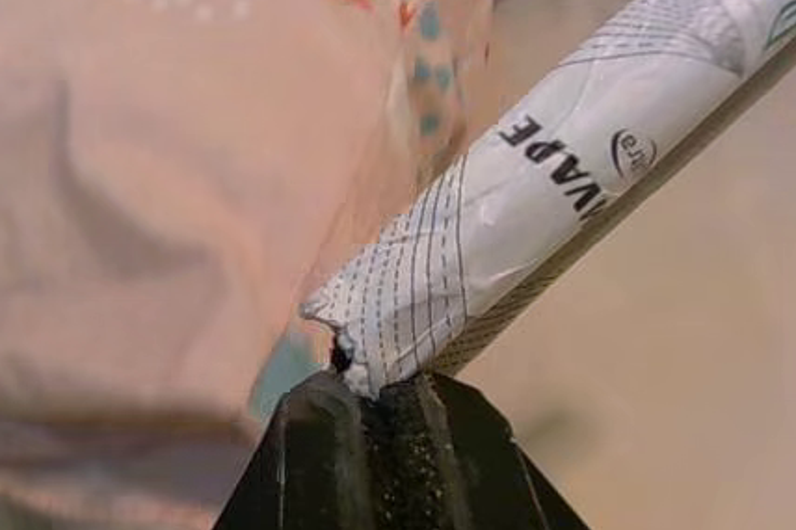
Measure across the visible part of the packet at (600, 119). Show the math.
Real size: about 1.9 cm
Edge pixels: (556, 69), (659, 184)
Size in pixels = sqrt((659 - 556)^2 + (184 - 69)^2) = 154 px
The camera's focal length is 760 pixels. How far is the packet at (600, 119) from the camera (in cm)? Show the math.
Distance from the camera = focal length * real size / size in pixels = 760 * 1.9 / 154 = 9.4 cm
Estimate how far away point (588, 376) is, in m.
0.30
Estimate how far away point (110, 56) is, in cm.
24.5
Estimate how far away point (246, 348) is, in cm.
19.9
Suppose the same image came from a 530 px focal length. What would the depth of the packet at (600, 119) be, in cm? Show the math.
Distance from the camera = focal length * real size / size in pixels = 530 * 1.9 / 154 = 6.5 cm
